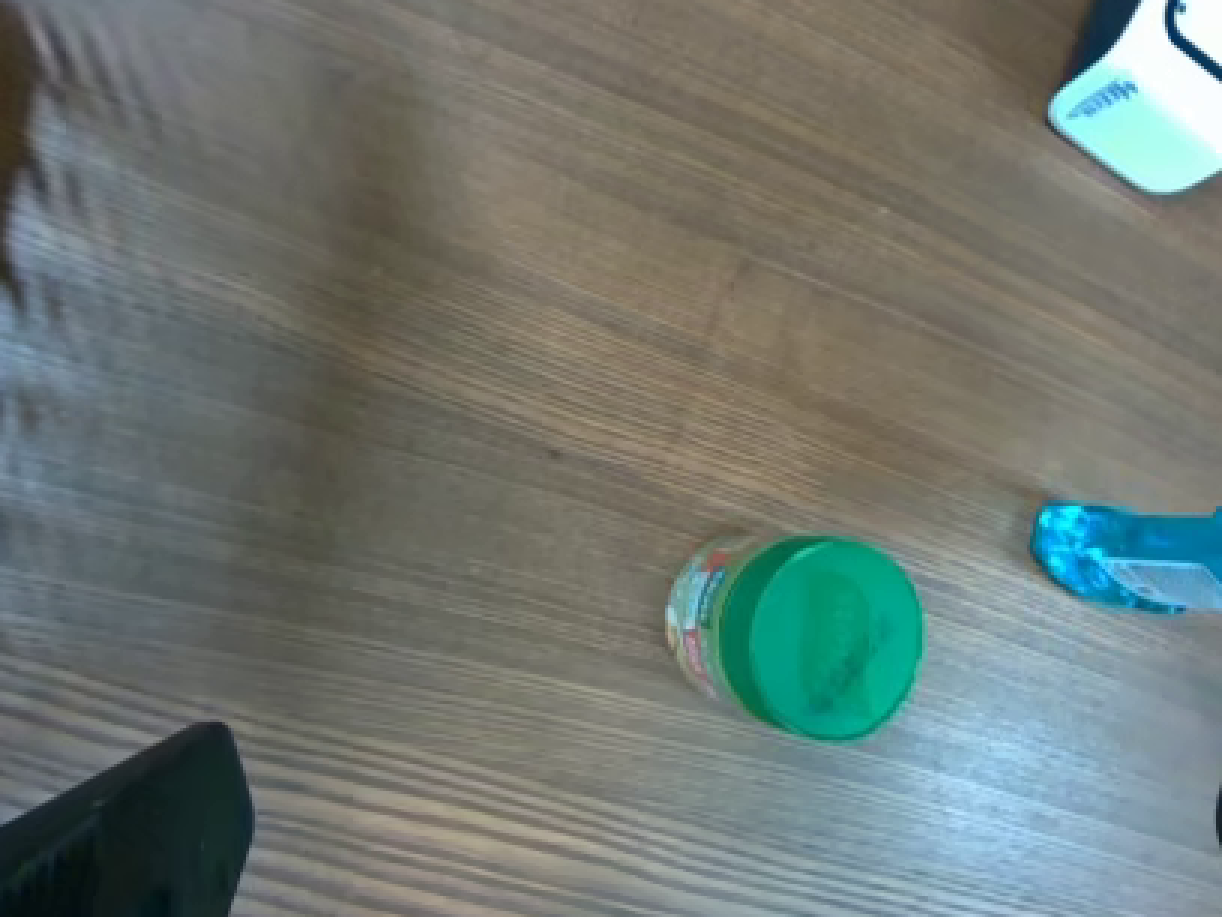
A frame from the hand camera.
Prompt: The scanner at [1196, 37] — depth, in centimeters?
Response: 42.8cm.

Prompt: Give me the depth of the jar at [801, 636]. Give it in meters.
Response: 0.310m.

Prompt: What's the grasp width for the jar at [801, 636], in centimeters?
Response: 6.2cm.

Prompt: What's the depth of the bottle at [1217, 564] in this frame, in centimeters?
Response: 34.7cm.

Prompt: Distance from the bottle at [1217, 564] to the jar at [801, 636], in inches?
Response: 6.2in.

